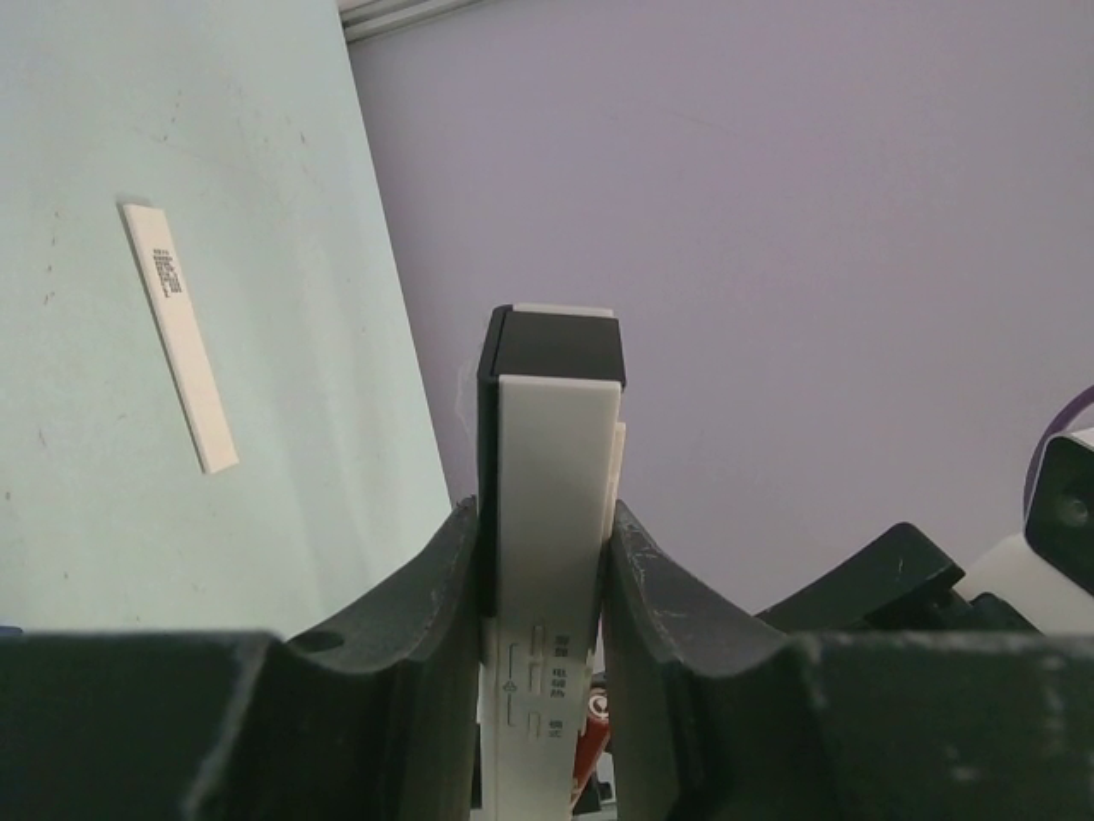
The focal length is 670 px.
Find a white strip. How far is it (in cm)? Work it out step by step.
Location: (149, 231)
Edge pixels: (141, 205), (222, 467)
Span in pixels = sqrt((222 - 141)^2 + (467 - 205)^2) = 274 px
Real span ≈ 14.9 cm
Depth = focal length * real span / span in pixels = 670 * 14.9 / 274 = 36.4 cm
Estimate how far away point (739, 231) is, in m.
0.765
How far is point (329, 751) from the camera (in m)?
0.046
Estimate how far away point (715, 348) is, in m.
0.778
